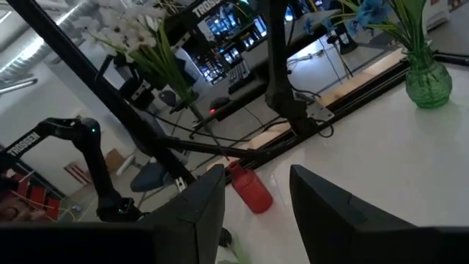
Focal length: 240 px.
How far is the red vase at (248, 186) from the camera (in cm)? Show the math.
Actual size ≈ 13.1 cm
Edges: (230, 162), (266, 209)
Size in pixels = sqrt((266 - 230)^2 + (209 - 162)^2) = 59 px
Depth = focal length * actual size / size in pixels = 240 * 13.1 / 59 = 53.3 cm
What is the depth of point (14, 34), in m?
3.542
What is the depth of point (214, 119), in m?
1.182
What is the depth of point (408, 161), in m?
0.422
